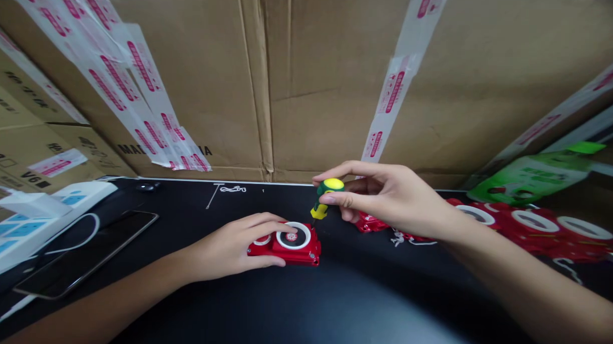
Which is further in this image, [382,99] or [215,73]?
[382,99]

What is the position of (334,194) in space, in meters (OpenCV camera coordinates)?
(0.029, 0.032, 0.169)

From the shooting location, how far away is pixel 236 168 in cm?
41.6

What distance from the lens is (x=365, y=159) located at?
416mm

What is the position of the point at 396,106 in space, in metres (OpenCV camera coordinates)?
(0.171, -0.168, 0.324)

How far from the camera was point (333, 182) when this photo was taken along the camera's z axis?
0.181m

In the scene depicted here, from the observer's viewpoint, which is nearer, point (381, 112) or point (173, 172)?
point (381, 112)

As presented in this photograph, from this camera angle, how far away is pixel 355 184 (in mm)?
204

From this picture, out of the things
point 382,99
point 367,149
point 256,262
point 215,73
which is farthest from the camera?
point 367,149

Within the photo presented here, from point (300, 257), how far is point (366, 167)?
201 mm

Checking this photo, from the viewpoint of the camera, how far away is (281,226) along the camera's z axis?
0.751 feet

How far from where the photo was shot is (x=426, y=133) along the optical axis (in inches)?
14.79

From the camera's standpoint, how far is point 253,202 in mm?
381

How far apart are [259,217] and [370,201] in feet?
0.543

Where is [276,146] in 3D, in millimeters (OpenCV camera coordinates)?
(-74, -82, 377)

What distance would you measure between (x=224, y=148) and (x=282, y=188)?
204mm

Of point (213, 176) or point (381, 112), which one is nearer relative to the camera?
point (381, 112)

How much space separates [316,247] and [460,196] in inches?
19.92

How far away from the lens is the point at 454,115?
13.69 inches

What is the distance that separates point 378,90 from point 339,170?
0.806 ft

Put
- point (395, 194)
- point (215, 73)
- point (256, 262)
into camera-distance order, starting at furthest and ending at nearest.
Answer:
1. point (215, 73)
2. point (256, 262)
3. point (395, 194)

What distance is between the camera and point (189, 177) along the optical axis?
417 mm

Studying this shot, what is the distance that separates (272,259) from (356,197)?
0.175 meters
